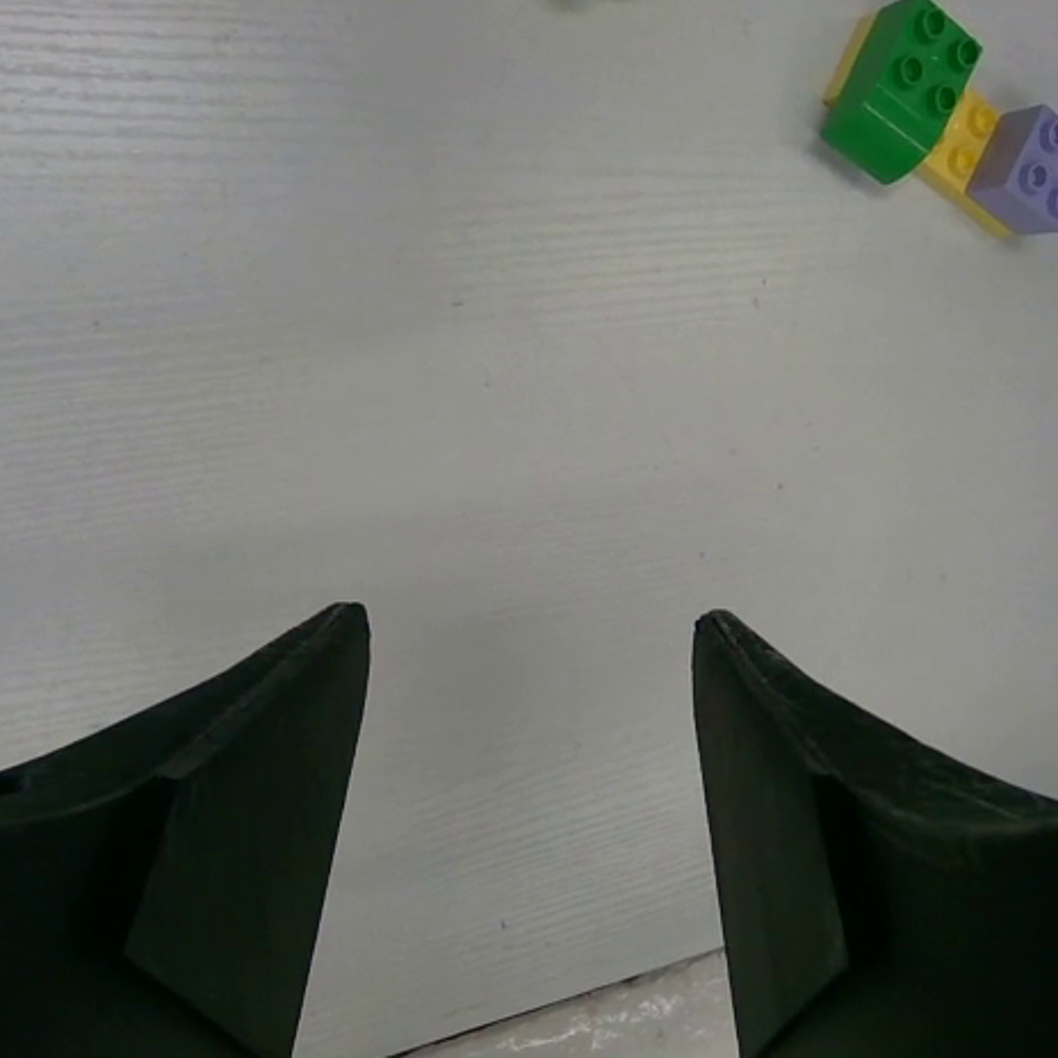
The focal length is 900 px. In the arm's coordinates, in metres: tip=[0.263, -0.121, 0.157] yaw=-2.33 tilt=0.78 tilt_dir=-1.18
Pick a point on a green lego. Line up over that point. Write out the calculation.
Green lego: pixel (917, 60)
Where the gripper would land: (370, 502)
Offset right in the image ≈ 0.168 m
Offset up in the image ≈ 0.138 m
Image right, in the arm's axes = (cos(yaw), sin(yaw)) = (cos(-2.33), sin(-2.33)) = (-0.688, -0.725)
Image up, in the arm's axes = (-sin(yaw), cos(yaw)) = (0.725, -0.688)
Move = offset right × image right + offset up × image up = 0.168 × (-0.688, -0.725) + 0.138 × (0.725, -0.688) = (-0.016, -0.217) m
Target = tip + move = (0.263, -0.121) + (-0.016, -0.217) = (0.247, -0.338) m
Length of the move = √((-0.016)² + (-0.217)²) = 0.218 m
Lined up to begin with (within 0.02 m)? 0.218 ≥ 0.02, so no
